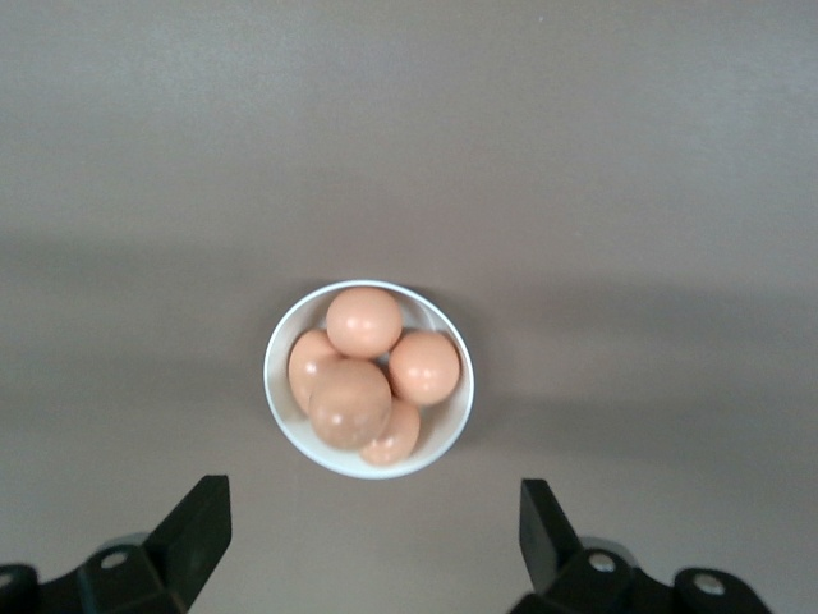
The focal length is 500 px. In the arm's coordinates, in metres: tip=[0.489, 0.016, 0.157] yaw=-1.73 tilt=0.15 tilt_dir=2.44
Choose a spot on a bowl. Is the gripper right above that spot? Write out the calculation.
Bowl: at (444, 421)
Going straight down, the gripper lands at: (406, 368)
Gap right in the image: about 0.020 m
Gap up in the image: about -0.038 m
Image right, in the arm's axes = (cos(yaw), sin(yaw)) = (cos(-1.73), sin(-1.73)) = (-0.159, -0.987)
Image up, in the arm's axes = (-sin(yaw), cos(yaw)) = (0.987, -0.159)
Move = gap right * image right + gap up * image up = 0.020 * (-0.159, -0.987) + (-0.038) * (0.987, -0.159) = (-0.041, -0.014) m
Goal = tip + move = (0.489, 0.016) + (-0.041, -0.014) = (0.448, 0.002) m
Length of the move = sqrt((-0.041)^2 + (-0.014)^2) = 0.043 m
Lined up (within 0.02 m)? 0.043 >= 0.02, so no
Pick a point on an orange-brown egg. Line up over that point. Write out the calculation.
Orange-brown egg: at (424, 361)
Going straight down, the gripper lands at: (406, 368)
Gap right in the image: about 0.010 m
Gap up in the image: about 0.004 m
Image right, in the arm's axes = (cos(yaw), sin(yaw)) = (cos(-1.73), sin(-1.73)) = (-0.159, -0.987)
Image up, in the arm's axes = (-sin(yaw), cos(yaw)) = (0.987, -0.159)
Move = gap right * image right + gap up * image up = 0.010 * (-0.159, -0.987) + 0.004 * (0.987, -0.159) = (0.002, -0.011) m
Goal = tip + move = (0.489, 0.016) + (0.002, -0.011) = (0.491, 0.005) m
Length of the move = sqrt(0.002^2 + (-0.011)^2) = 0.011 m
Lined up to begin with (within 0.02 m)? 0.011 < 0.02, so yes
